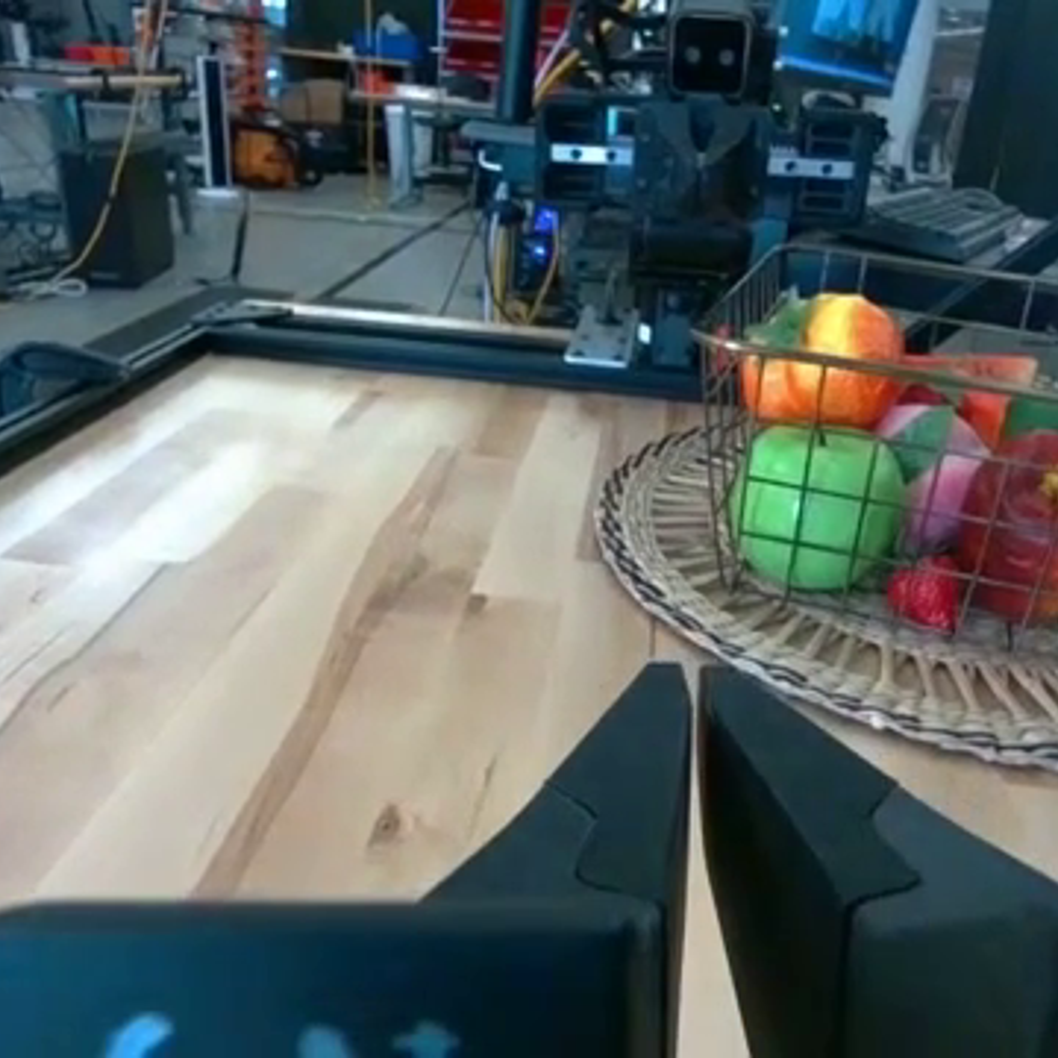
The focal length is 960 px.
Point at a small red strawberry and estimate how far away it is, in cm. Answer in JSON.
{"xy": [924, 589], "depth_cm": 36.1}
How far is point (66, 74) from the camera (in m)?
3.21
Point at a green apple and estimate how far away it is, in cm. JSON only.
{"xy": [818, 495], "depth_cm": 35.7}
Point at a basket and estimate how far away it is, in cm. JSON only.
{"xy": [883, 527], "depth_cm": 36.5}
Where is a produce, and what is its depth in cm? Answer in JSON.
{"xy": [1053, 501], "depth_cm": 34.6}
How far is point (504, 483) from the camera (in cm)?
42.1
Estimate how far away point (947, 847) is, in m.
0.06
